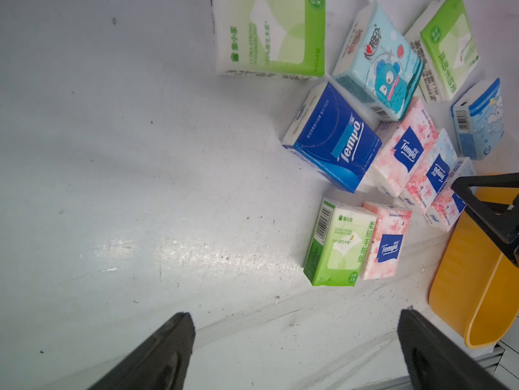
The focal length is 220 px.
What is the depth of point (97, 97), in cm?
12.5
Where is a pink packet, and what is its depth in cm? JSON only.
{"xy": [392, 215], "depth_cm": 21.8}
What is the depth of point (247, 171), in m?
0.174
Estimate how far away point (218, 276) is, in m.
0.186
